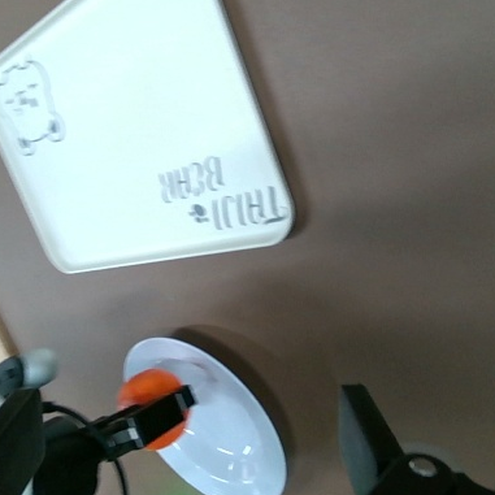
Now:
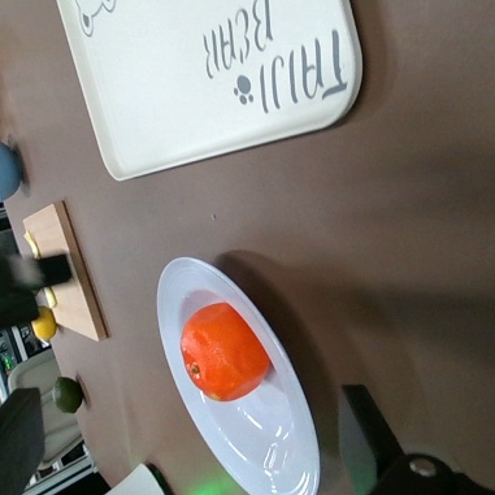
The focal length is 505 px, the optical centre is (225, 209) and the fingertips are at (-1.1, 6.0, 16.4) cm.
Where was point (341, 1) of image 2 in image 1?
[277, 172]
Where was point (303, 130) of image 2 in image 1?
[251, 246]
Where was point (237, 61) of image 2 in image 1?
[192, 195]
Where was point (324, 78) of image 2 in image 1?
[266, 213]
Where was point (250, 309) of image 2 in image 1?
[212, 363]
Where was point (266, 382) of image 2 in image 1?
[230, 414]
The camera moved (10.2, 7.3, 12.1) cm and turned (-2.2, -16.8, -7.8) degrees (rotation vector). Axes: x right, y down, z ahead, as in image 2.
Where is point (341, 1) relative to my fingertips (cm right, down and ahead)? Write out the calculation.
Same point in image 1: (277, 172)
Lens distortion: small
With the camera's turn undone = (277, 172) rotated by (2.2, 16.8, 7.8) degrees = (443, 167)
Disparity in y = 167 - 1 = 166 px
Pixels from centre = 167 - 209 = -42 px
Depth = (focal length × move down - pixels from centre × move ahead) / disparity = (505 × 7.3 - (-42) × 12.1) / 166 = (3686.5 - (-508.2)) / 166 = 4194.7 / 166 = 25.3 cm
Right of the camera = (x - centre x) × depth / focal length = (341 - 225) × 25.3 / 505 = 5.8 cm
Down from the camera = (y - centre y) × depth / focal length = (1 - 209) × 25.3 / 505 = -10.4 cm
Offset = (right, down, depth) - fingertips = (5.8, -10.4, 25.3) - (-1.1, 6.0, 16.4) = (6.9, -16.4, 8.9) cm
Is that point where the fingertips would close? no
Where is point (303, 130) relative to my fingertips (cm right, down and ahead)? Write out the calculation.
Same point in image 1: (251, 246)
Lens distortion: small
With the camera's turn undone = (251, 246) rotated by (2.2, 16.8, 7.8) degrees = (401, 242)
Disparity in y = 242 - 130 = 112 px
Pixels from centre = 242 - 209 = 33 px
Depth = (focal length × move down - pixels from centre × move ahead) / disparity = (505 × 7.3 - 33 × 12.1) / 112 = (3686.5 - 399.3) / 112 = 3287.2 / 112 = 29.3 cm
Right of the camera = (x - centre x) × depth / focal length = (303 - 225) × 29.3 / 505 = 4.5 cm
Down from the camera = (y - centre y) × depth / focal length = (130 - 209) × 29.3 / 505 = -4.6 cm
Offset = (right, down, depth) - fingertips = (4.5, -4.6, 29.3) - (-1.1, 6.0, 16.4) = (5.6, -10.6, 12.9) cm
Is that point where the fingertips would close? no
